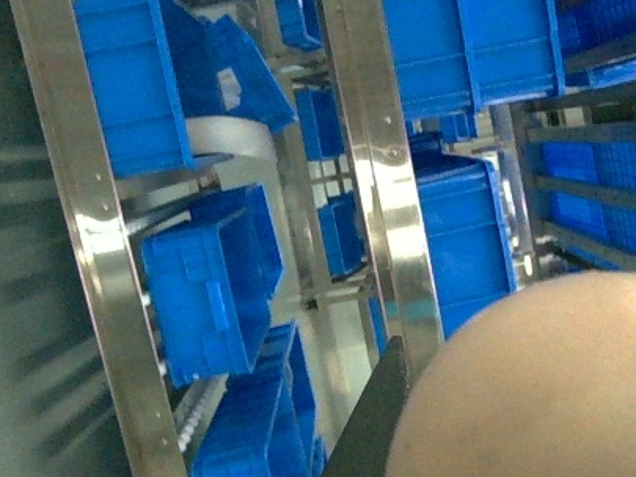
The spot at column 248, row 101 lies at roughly 180.6 centimeters from the camera.
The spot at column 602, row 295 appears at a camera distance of 8.0 centimeters.
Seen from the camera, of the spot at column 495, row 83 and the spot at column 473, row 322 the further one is the spot at column 495, row 83.
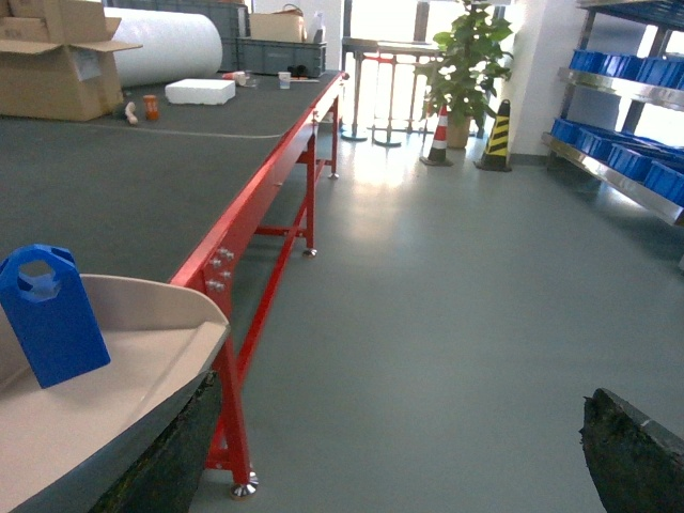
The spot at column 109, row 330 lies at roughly 34.8 centimeters from the camera.
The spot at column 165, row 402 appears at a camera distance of 9.3 centimeters.
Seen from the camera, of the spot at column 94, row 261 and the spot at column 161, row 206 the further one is the spot at column 161, row 206.
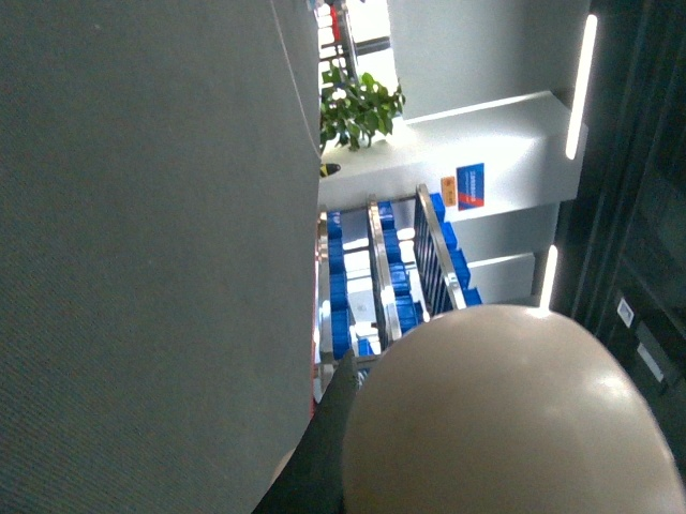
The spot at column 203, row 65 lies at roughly 51.2 centimeters from the camera.
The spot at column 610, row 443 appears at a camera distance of 6.8 centimeters.
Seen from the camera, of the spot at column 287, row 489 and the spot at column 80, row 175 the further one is the spot at column 80, row 175.
